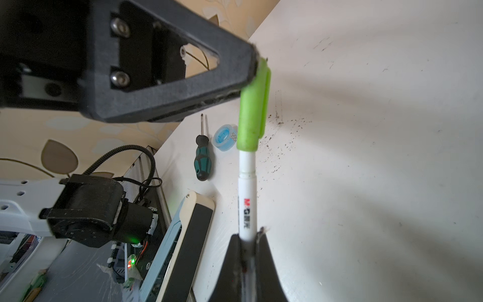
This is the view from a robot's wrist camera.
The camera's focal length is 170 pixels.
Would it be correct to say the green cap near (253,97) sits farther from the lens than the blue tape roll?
No.
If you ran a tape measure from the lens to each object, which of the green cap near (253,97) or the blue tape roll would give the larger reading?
The blue tape roll.
